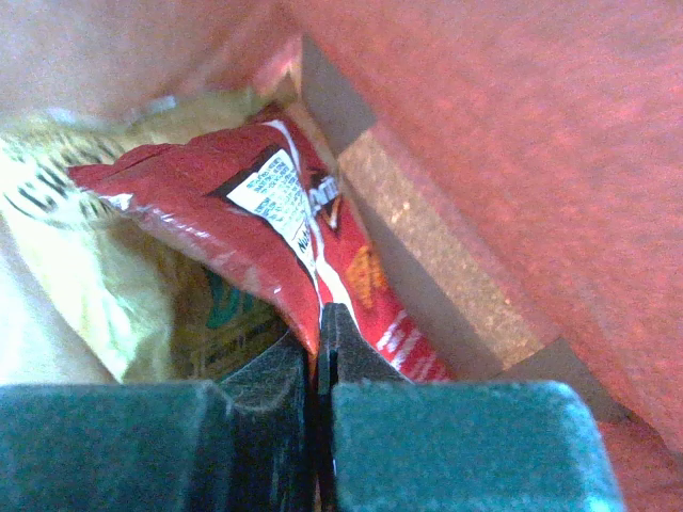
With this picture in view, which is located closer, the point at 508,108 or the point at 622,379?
the point at 508,108

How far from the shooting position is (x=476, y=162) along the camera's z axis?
0.191 m

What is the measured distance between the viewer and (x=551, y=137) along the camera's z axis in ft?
0.450

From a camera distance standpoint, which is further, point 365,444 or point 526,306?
point 526,306

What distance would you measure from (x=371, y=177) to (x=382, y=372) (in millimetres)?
193

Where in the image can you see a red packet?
[236,208]

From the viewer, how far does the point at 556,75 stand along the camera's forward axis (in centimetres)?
11.7

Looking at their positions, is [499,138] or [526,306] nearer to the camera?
[499,138]

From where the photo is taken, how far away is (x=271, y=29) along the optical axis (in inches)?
8.62

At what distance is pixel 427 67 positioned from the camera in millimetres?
163

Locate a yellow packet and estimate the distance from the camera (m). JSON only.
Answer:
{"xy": [86, 268], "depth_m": 0.143}

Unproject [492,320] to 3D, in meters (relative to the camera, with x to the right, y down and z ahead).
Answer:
(0.093, 0.039, 0.263)

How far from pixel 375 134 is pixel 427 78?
8.6cm

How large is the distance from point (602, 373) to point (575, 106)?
18.4 centimetres

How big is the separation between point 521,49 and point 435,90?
5.4cm

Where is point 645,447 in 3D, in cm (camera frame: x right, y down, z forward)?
(16.5, 10.4, 22.7)

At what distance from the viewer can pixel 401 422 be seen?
33 millimetres

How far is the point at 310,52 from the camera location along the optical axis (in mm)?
250

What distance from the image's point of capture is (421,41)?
15.3 cm
